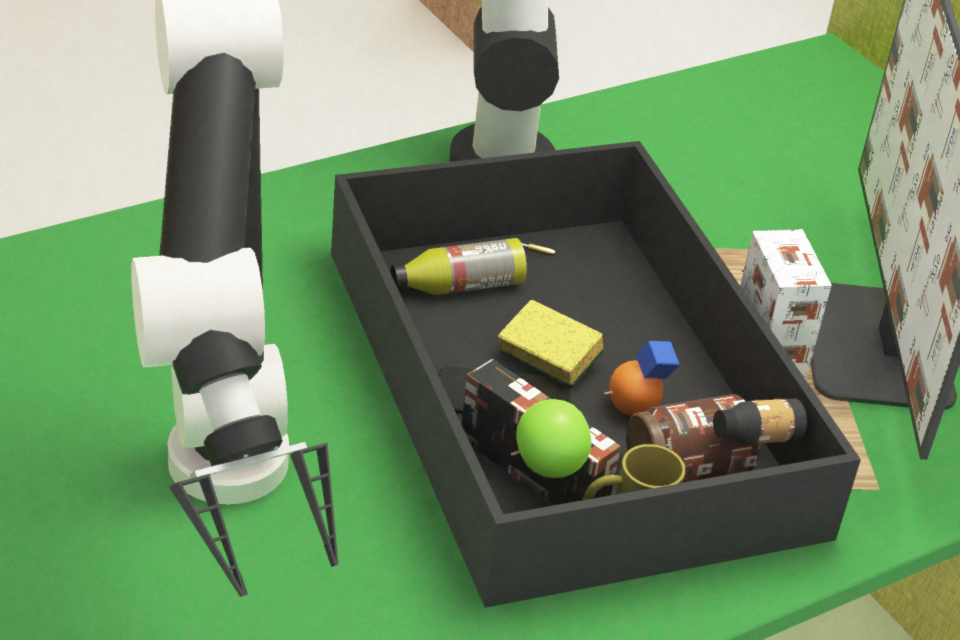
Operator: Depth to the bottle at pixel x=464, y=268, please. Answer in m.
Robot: 2.17 m
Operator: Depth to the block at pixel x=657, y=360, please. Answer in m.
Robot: 2.00 m
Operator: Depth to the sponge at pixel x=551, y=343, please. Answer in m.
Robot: 2.08 m
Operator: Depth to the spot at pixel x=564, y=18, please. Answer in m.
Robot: 4.56 m
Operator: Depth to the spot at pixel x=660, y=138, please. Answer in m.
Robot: 2.53 m
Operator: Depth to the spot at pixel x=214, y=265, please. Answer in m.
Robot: 1.60 m
